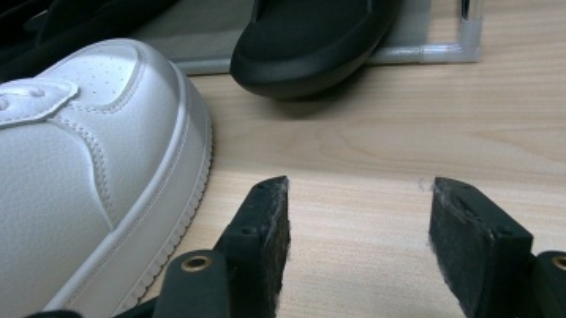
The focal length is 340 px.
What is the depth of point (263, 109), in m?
0.223
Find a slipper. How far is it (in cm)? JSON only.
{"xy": [312, 34], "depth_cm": 19.6}
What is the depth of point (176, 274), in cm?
6.4
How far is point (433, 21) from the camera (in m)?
0.254
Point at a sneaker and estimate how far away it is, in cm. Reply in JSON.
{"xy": [103, 128], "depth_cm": 14.1}
